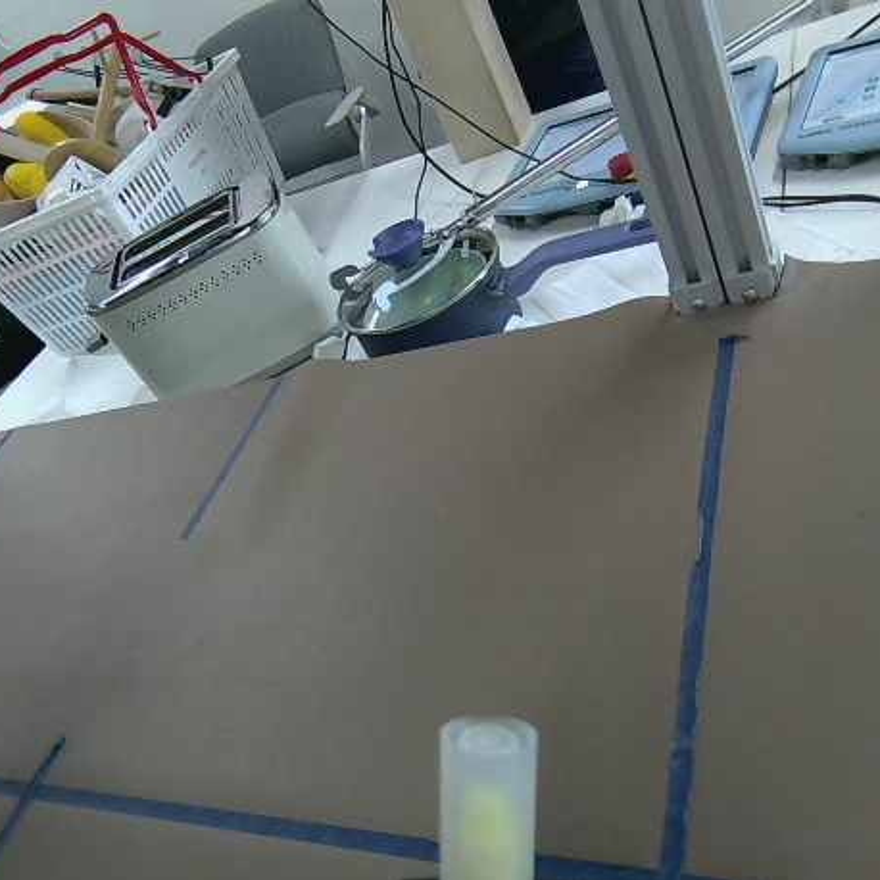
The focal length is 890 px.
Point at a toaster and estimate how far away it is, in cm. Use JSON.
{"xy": [218, 298], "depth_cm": 94.2}
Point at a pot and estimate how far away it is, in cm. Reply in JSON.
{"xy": [456, 296], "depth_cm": 81.1}
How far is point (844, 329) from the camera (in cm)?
52.4
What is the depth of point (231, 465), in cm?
73.8
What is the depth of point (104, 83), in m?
1.24
